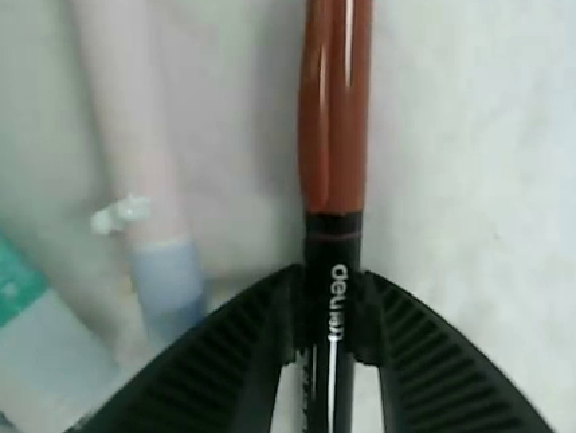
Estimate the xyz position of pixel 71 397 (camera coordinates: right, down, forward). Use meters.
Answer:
(-0.041, 0.034, 0.123)

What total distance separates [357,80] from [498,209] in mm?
44

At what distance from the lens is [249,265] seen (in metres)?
0.138

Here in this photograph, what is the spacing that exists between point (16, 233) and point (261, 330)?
0.063 m

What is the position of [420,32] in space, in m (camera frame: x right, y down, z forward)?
(0.027, -0.037, 0.119)

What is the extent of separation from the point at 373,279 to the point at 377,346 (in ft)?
0.054

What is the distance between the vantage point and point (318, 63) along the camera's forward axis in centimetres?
11.3

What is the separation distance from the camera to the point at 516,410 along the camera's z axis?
0.285 ft

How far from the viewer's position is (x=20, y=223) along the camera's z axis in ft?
0.450

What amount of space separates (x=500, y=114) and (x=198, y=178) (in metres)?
0.066

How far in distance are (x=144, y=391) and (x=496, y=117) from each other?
0.281 feet

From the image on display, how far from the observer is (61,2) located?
12.3 cm

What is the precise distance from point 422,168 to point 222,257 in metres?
0.049

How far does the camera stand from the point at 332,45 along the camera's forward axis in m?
0.112

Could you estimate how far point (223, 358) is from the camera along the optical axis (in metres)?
0.103

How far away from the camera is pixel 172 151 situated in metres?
0.130

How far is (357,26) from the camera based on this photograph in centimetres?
11.2

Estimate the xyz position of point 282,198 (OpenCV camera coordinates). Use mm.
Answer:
(-1, -4, 133)
